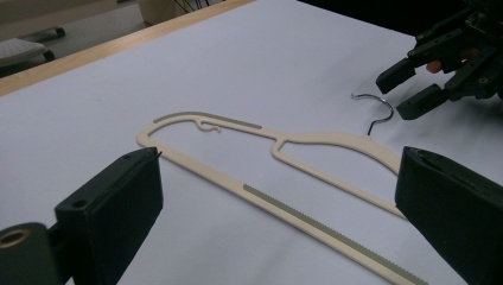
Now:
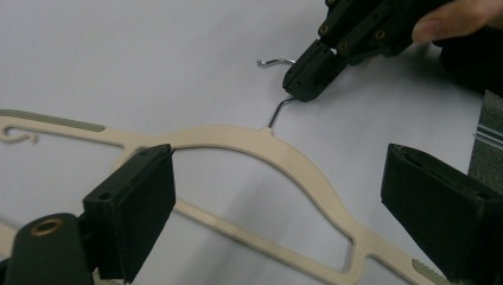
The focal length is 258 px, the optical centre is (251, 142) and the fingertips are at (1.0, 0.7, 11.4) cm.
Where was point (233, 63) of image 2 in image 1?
[335, 95]
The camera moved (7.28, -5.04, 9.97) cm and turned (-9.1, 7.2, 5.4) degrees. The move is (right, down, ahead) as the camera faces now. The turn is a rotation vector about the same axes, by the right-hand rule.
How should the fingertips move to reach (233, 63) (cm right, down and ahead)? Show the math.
In image 1: (335, 95)
Lens distortion: small
Without the rotation = (335, 95) rotated by (9.1, -7.2, -5.4) degrees = (297, 47)
Parallax in x = 297 - 233 = 64 px
Pixels from centre = 297 - 251 = 46 px
Depth = (focal length * move right - pixels from centre * move ahead) / parallax = (258 * 7.28 - 46 * 9.97) / 64 = (1878.24 - 458.62) / 64 = 1419.62 / 64 = 22.2 cm
Right of the camera = (x - centre x) * depth / focal length = (233 - 251) * 22.2 / 258 = -1.5 cm
Down from the camera = (y - centre y) * depth / focal length = (63 - 142) * 22.2 / 258 = -6.8 cm
Offset = (right, down, depth) - fingertips = (-1.5, -6.8, 22.2) - (1.0, 0.7, 11.4) = (-2.5, -7.5, 10.8) cm
Would the fingertips close on that exact spot? no
